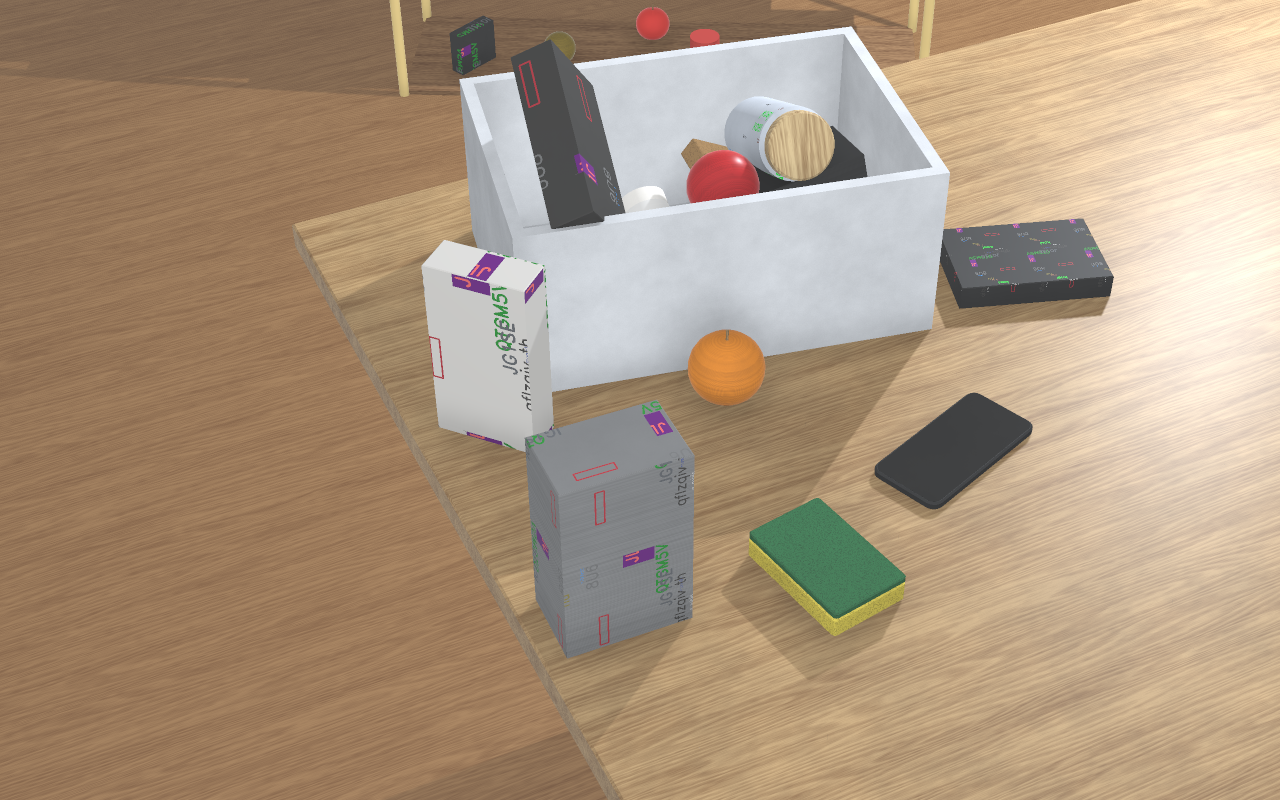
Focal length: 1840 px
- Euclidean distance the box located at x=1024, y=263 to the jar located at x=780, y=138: 0.29m
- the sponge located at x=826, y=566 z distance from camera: 1.42m
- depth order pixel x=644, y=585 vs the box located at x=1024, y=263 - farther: The box located at x=1024, y=263
